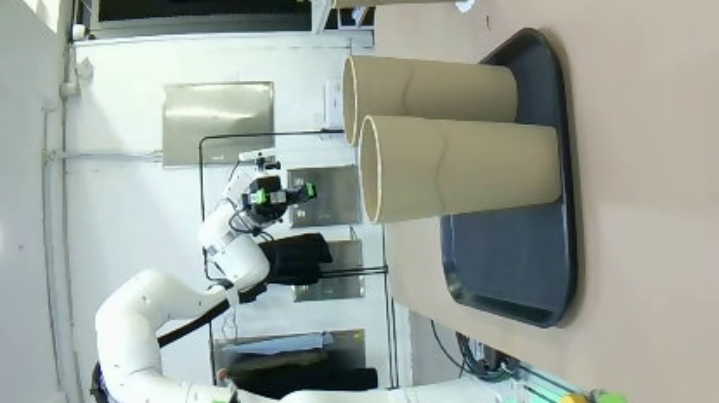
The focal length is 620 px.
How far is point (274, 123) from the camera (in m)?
4.31
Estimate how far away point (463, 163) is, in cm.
46.6
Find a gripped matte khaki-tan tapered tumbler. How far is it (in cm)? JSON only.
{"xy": [421, 166], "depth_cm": 45.6}
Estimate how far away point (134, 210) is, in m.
4.04
